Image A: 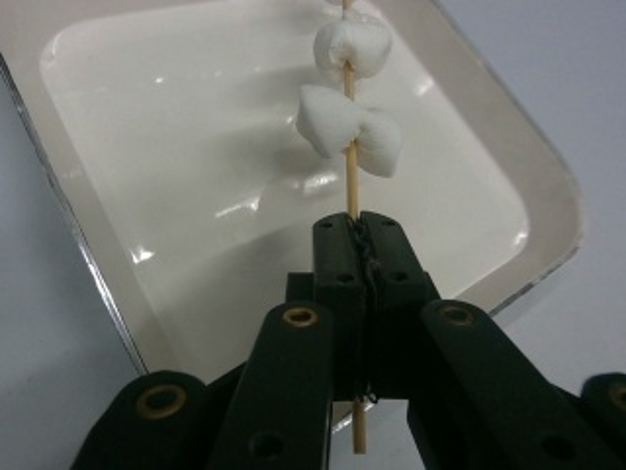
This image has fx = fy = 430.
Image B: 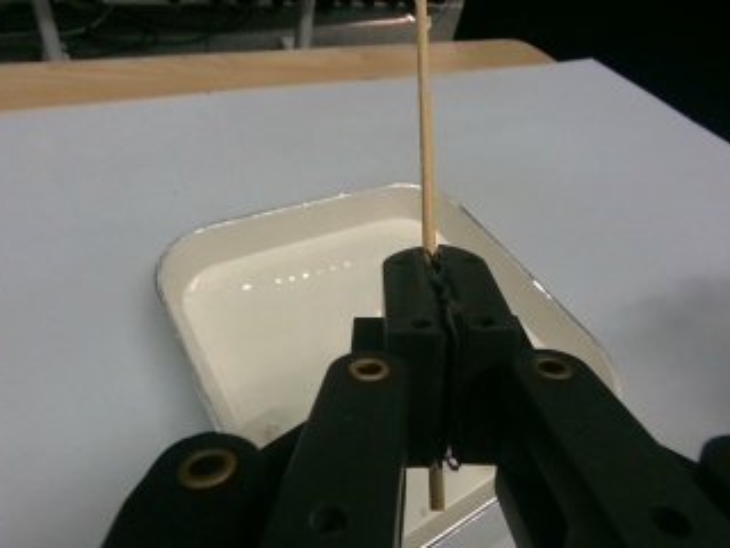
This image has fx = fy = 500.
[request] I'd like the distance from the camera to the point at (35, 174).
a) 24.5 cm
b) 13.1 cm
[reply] a) 24.5 cm
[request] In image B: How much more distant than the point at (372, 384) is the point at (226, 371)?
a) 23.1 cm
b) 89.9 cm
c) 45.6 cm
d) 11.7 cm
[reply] d) 11.7 cm
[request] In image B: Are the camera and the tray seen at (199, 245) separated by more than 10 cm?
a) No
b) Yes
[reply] b) Yes
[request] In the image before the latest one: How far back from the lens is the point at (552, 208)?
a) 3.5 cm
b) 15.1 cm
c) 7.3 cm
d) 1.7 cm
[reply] b) 15.1 cm
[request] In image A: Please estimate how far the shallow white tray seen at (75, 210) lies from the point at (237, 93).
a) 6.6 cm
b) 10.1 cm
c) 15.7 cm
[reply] a) 6.6 cm
